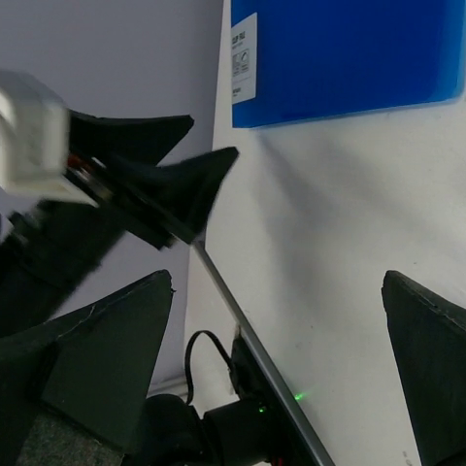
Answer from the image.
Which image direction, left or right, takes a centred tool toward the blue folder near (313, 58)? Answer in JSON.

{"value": "right"}

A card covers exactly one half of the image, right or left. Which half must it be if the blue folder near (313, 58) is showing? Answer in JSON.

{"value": "left"}

